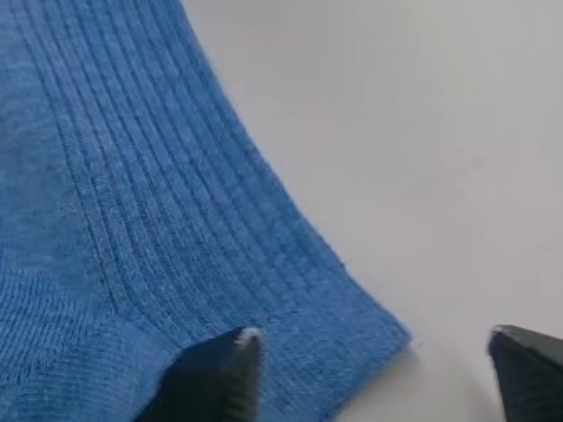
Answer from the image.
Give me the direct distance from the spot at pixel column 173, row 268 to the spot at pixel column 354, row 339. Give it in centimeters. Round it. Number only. 4
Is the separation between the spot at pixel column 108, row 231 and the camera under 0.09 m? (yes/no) no
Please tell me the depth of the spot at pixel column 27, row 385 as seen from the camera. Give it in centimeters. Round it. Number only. 11
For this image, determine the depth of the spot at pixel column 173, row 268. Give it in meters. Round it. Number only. 0.12
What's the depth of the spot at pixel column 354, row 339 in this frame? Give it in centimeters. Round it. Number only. 12
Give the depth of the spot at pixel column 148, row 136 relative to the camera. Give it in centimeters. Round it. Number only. 14
